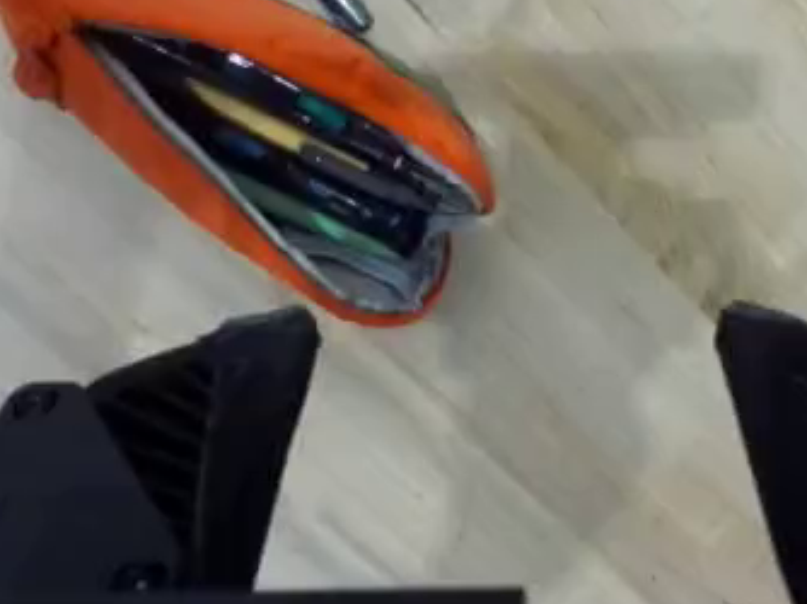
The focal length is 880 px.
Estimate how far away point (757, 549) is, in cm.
50.7
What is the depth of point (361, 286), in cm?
38.3
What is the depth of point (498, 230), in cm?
45.3
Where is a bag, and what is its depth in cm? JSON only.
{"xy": [310, 151], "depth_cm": 39.8}
